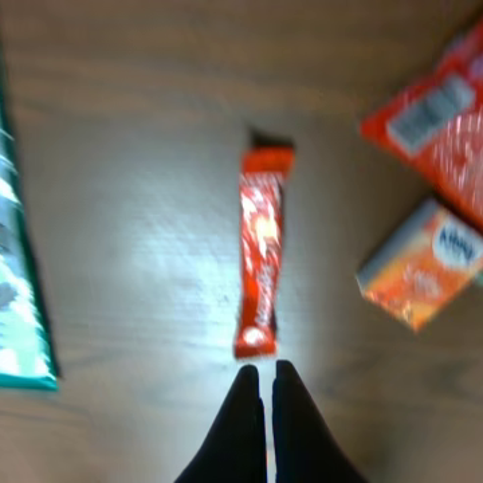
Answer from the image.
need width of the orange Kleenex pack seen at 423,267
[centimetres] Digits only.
7.1

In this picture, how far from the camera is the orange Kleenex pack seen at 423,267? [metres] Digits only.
0.266

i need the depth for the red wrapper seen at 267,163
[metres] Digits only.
0.267

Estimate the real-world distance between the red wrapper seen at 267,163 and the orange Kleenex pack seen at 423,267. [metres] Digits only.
0.115

